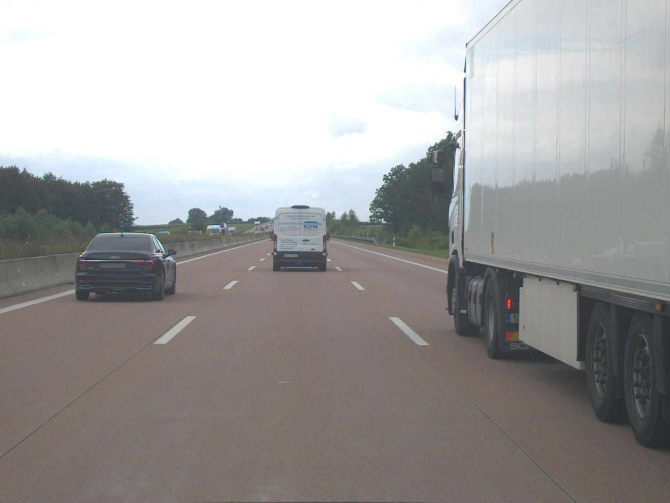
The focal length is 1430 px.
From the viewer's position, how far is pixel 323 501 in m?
8.13

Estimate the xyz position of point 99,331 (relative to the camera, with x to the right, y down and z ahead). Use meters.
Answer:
(-3.47, 1.17, 21.11)

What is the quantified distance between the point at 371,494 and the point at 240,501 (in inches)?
30.5

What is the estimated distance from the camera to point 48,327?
72.0 feet

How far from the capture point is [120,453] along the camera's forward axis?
983 cm

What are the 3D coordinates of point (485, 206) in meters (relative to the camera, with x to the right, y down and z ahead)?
(1.95, -0.58, 18.67)

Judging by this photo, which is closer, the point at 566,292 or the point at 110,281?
the point at 566,292

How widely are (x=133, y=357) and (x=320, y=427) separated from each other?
633 cm

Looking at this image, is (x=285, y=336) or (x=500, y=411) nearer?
(x=500, y=411)

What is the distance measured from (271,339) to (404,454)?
9.99 m

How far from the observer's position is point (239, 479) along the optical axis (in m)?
8.82

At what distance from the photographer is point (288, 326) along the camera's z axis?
73.8 feet

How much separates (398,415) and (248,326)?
1088 centimetres

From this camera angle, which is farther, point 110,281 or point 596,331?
point 110,281

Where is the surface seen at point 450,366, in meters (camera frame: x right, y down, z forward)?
(1.30, 1.29, 16.17)

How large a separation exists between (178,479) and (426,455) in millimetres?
1861

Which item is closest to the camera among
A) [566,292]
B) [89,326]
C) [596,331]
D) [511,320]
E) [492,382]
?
[596,331]

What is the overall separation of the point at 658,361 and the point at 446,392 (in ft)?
12.9

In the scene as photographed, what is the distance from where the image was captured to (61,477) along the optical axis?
8849 millimetres

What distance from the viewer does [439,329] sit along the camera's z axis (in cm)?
2207

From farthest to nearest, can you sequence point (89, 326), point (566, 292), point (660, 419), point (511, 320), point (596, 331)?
1. point (89, 326)
2. point (511, 320)
3. point (566, 292)
4. point (596, 331)
5. point (660, 419)

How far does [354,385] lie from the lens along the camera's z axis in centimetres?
1410

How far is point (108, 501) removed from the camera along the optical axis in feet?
26.4
